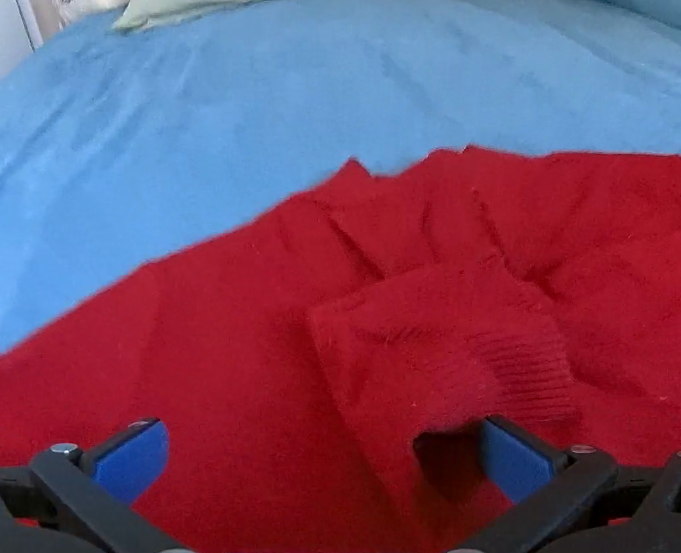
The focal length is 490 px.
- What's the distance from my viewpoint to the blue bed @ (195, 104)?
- Around 416 mm.
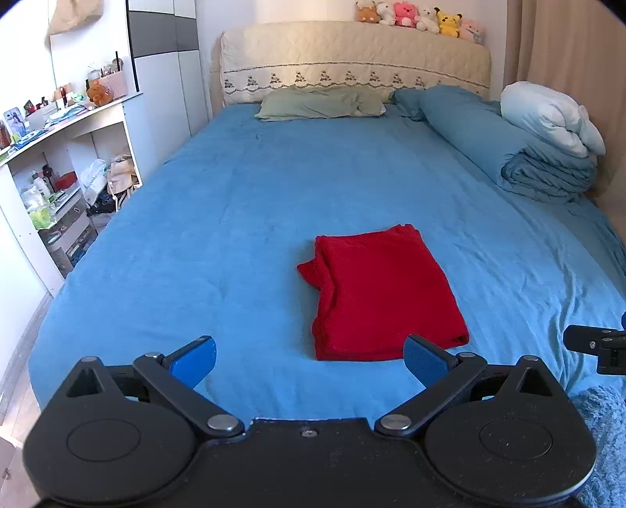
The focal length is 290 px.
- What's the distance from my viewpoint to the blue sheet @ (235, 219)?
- Around 644 mm.
